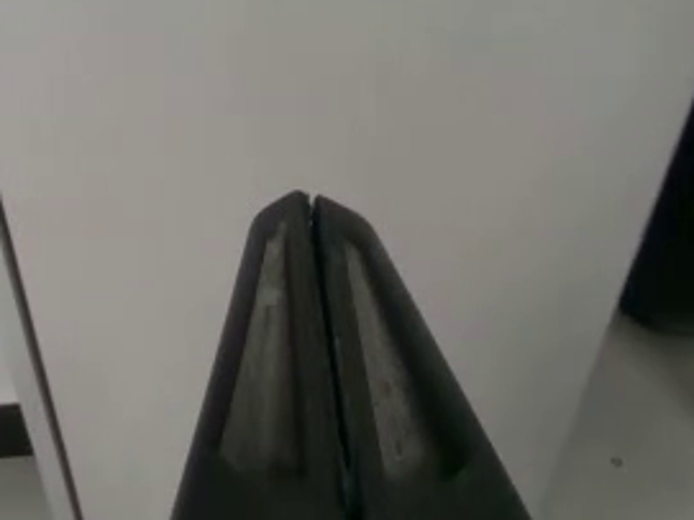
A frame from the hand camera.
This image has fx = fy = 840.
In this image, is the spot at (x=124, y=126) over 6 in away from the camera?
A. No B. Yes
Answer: B
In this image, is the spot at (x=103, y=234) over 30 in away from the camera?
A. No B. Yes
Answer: A
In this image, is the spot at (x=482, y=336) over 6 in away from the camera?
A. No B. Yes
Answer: B
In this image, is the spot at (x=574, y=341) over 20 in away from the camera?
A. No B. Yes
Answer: A
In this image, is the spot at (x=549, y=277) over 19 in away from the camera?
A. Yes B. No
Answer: B
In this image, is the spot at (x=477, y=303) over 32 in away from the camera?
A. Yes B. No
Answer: B
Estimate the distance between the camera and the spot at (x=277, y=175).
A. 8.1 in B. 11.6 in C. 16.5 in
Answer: B
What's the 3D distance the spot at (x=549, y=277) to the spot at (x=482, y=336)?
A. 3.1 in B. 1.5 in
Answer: B
